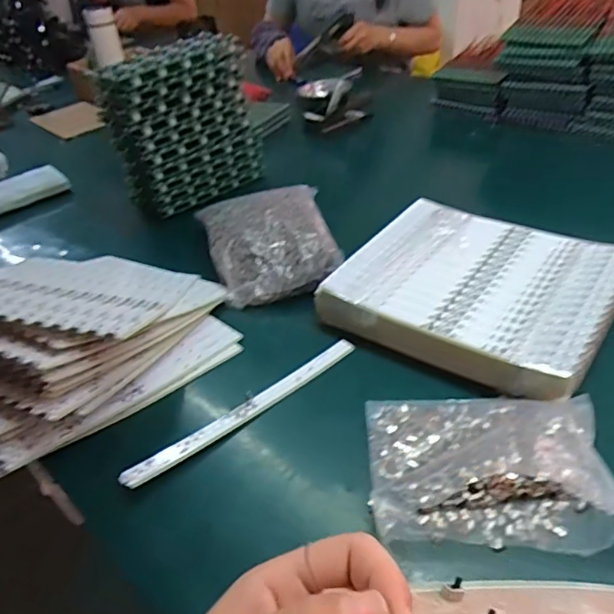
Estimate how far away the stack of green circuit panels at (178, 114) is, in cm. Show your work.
Endpoints: (157, 47), (213, 201)
Actual span ~ 28.2 cm
Span in pixels = sqrt((213 - 157)**2 + (201 - 47)**2) = 164 px
Focal length ~ 520 px
Depth = focal length * actual span / span in pixels = 520 * 28.2 / 164 = 89.4 cm
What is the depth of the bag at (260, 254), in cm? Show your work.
Endpoints: (213, 266), (327, 224)
Actual span ~ 17.1 cm
Span in pixels = sqrt((327 - 213)**2 + (266 - 224)**2) = 121 px
Depth = focal length * actual span / span in pixels = 520 * 17.1 / 121 = 73.5 cm
